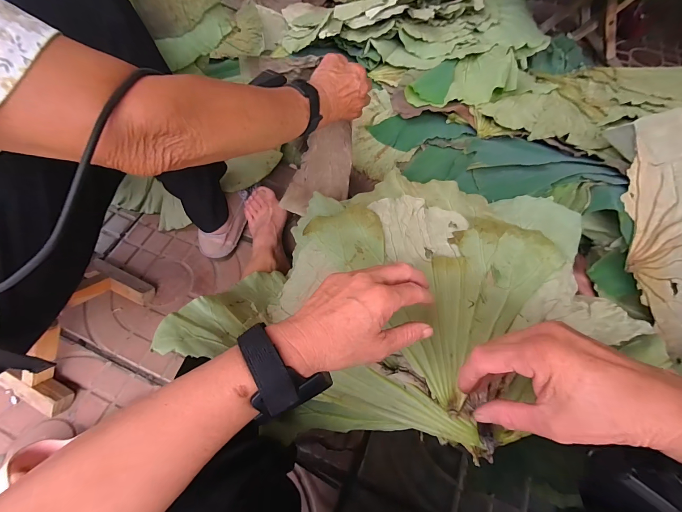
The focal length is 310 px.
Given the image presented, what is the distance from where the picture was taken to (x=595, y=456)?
0.22 m

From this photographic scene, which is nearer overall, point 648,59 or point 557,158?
point 557,158

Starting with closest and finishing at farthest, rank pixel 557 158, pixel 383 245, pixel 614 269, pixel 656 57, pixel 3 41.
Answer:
pixel 3 41, pixel 383 245, pixel 614 269, pixel 557 158, pixel 656 57

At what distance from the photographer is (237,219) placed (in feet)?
2.11

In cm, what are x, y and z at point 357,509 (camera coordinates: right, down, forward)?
(2.4, 38.5, 46.7)

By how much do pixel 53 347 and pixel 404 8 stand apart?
1003 mm

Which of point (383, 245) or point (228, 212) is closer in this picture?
point (383, 245)

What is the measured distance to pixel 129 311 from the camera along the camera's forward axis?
60.5 cm

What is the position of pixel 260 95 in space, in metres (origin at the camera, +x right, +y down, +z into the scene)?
(-0.078, -0.155, 0.298)

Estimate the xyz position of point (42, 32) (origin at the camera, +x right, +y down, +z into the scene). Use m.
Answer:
(-0.183, -0.137, 0.190)

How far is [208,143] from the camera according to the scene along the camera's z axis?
10.49 inches

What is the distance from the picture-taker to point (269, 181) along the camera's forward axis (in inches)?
28.67

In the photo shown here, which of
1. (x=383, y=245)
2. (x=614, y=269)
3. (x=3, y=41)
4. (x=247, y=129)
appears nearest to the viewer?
(x=3, y=41)

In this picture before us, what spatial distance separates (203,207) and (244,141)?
0.28 meters

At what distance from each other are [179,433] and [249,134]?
0.25 metres

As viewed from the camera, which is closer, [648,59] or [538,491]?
[538,491]

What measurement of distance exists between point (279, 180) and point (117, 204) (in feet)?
1.21

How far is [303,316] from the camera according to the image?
0.25 meters

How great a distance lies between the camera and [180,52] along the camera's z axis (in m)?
0.49

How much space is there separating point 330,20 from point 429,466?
1005mm

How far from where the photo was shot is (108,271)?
60.7 centimetres

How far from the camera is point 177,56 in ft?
1.60

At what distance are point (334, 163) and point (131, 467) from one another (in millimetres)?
489
